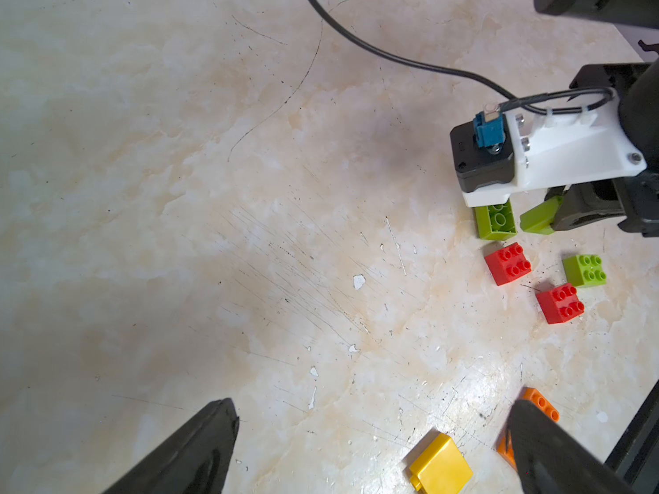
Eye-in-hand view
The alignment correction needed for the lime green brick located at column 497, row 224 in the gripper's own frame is 13.5 centimeters to the right and 2.7 centimeters down.
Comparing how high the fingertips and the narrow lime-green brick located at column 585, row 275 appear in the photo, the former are lower.
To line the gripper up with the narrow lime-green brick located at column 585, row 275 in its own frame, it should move 23.4 centimeters to the right and 7.7 centimeters down.
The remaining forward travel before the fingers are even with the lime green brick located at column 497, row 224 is 22.2 centimeters.
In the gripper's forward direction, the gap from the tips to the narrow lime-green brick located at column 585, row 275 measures 20.8 centimeters.
